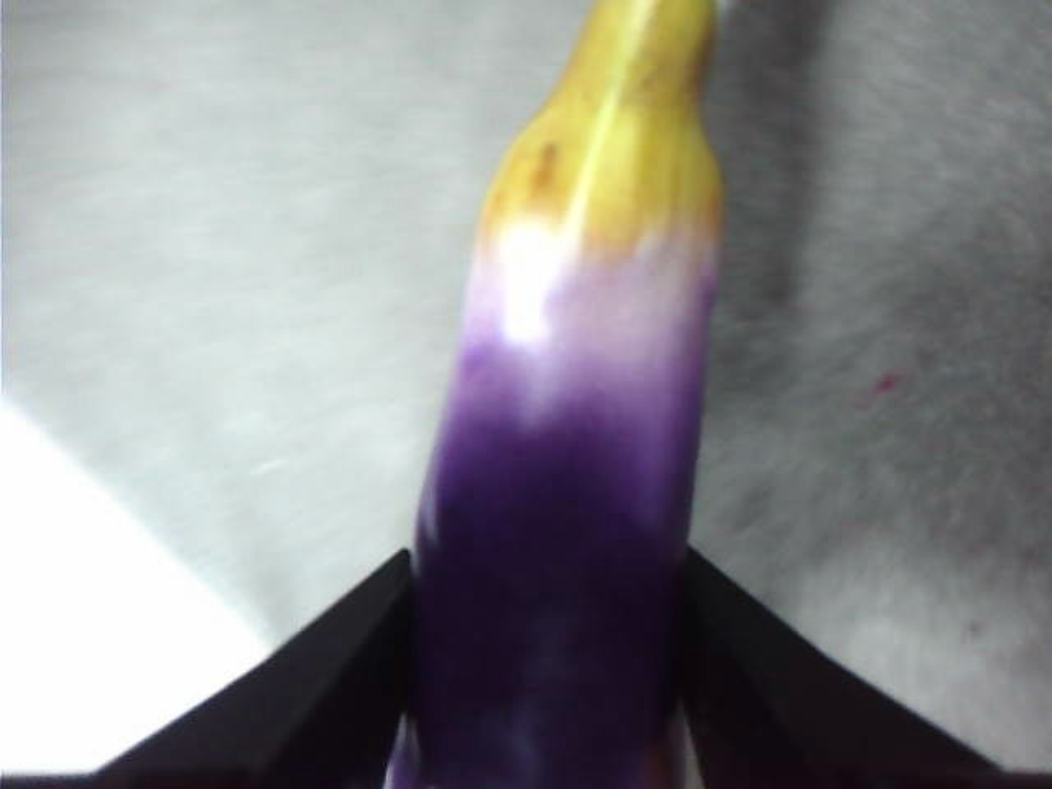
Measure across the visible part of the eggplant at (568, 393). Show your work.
Actual size ≈ 3.2 cm
Edges: (453, 382), (701, 407)
Size in pixels = sqrt((701 - 453)^2 + (407 - 382)^2) = 249 px
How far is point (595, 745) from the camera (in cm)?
8.6
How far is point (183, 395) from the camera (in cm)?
16.7
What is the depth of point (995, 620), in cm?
11.8
